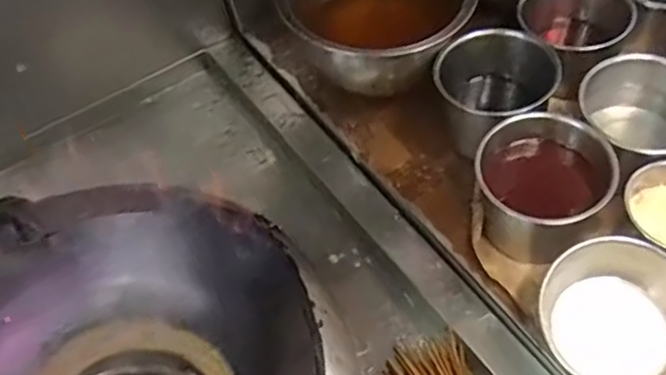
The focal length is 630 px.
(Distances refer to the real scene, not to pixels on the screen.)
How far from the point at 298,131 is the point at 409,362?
37.9 cm

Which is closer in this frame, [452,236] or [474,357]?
[474,357]

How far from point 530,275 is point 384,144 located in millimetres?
280

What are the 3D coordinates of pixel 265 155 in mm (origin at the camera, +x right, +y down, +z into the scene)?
(-99, -47, 992)

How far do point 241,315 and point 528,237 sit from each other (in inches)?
13.75

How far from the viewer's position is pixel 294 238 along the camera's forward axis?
93.0 cm

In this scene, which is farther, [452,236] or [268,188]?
[268,188]

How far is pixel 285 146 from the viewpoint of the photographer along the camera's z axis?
958 millimetres

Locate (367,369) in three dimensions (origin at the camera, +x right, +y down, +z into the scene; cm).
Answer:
(4.4, 22.9, 78.4)

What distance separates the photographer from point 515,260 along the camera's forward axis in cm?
73.8

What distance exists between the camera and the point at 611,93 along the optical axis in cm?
79.7

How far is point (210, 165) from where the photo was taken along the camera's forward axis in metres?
1.062

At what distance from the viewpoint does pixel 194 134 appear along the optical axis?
1.069m

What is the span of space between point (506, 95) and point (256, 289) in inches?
16.82

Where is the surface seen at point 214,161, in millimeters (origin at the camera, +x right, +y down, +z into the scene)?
(-187, -40, 1059)

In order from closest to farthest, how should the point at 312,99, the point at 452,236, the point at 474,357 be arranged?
the point at 474,357 < the point at 452,236 < the point at 312,99

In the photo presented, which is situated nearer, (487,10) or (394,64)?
(394,64)

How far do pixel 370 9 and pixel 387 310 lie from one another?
0.437m

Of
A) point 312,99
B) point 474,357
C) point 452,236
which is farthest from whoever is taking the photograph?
point 312,99

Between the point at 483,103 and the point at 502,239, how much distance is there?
0.210 metres

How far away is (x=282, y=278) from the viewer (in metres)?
0.722

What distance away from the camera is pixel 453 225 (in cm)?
80.1

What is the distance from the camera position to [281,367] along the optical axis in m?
0.723
